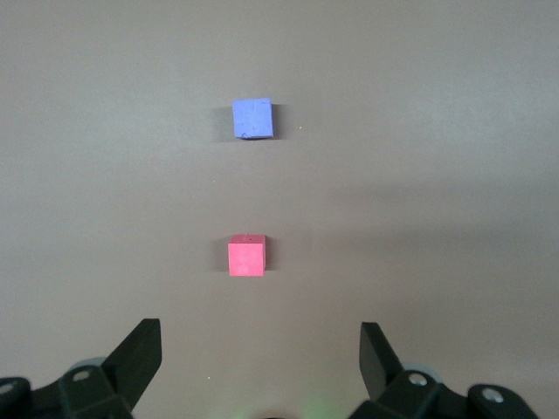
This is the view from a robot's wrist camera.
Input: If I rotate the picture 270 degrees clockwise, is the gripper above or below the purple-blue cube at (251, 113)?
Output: Above.
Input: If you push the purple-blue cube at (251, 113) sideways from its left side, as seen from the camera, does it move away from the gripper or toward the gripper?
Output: Toward the gripper.
